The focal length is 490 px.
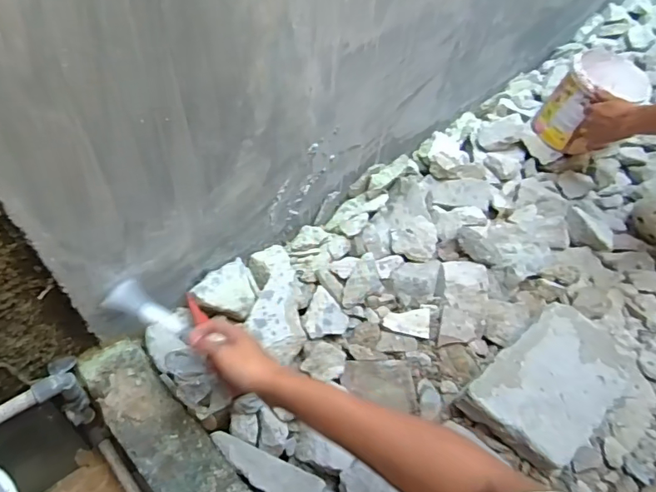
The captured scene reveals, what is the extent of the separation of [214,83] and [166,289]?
1.156 feet

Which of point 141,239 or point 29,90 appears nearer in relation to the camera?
point 29,90

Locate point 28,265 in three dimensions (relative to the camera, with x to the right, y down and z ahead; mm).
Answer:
(-373, 24, 569)

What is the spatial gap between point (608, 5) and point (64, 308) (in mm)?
1643

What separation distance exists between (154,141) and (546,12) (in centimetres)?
109.4

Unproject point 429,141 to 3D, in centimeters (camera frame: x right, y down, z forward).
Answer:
(22.4, -23.3, 116.3)

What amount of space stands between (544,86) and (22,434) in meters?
1.419

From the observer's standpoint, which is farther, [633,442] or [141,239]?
[633,442]

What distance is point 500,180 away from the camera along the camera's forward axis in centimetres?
118.0

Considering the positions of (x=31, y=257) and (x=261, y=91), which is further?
(x=261, y=91)

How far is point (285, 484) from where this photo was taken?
2.233ft

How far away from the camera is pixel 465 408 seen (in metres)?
0.782

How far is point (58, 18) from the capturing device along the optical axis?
16.64 inches

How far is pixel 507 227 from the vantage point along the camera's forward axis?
1069 mm

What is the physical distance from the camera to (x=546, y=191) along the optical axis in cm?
117.1

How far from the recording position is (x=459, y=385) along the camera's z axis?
845 millimetres

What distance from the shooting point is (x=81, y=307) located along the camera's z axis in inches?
25.91

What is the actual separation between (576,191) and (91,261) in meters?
1.051

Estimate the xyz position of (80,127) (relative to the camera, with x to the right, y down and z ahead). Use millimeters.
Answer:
(-265, -126, 501)

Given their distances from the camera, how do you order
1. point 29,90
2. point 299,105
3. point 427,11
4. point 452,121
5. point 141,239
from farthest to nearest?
point 452,121 > point 427,11 > point 299,105 > point 141,239 > point 29,90

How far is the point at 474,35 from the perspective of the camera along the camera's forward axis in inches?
41.92

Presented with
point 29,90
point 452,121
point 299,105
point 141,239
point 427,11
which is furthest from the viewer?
point 452,121

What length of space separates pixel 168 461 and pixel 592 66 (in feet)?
3.908
